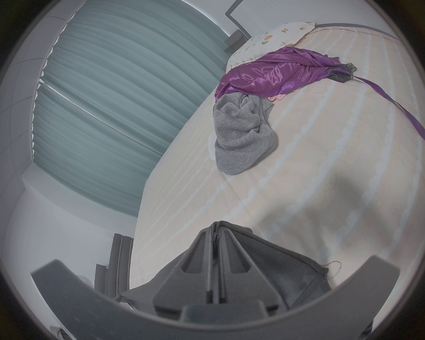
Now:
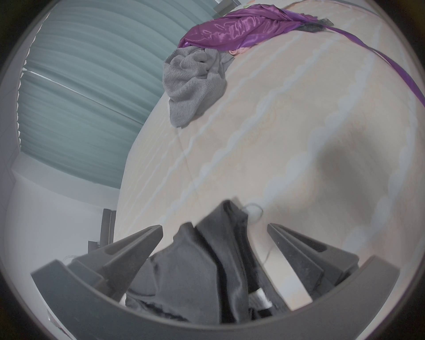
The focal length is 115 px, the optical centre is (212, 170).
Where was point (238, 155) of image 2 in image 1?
[311, 213]
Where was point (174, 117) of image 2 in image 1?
[223, 164]
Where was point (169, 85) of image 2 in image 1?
[223, 133]
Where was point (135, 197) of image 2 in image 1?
[169, 236]
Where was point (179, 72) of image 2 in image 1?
[235, 123]
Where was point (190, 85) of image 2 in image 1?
[250, 139]
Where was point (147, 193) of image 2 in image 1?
[191, 237]
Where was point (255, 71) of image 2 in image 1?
[306, 127]
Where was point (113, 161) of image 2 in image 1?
[129, 188]
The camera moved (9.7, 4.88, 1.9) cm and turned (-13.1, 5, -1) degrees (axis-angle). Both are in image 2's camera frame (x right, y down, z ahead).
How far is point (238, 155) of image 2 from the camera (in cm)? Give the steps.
In image 1: (311, 213)
Lens distortion: too large to triangulate
Depth: about 13.0 cm
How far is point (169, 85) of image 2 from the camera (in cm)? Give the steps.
In image 1: (223, 133)
Lens distortion: too large to triangulate
Depth: about 20.3 cm
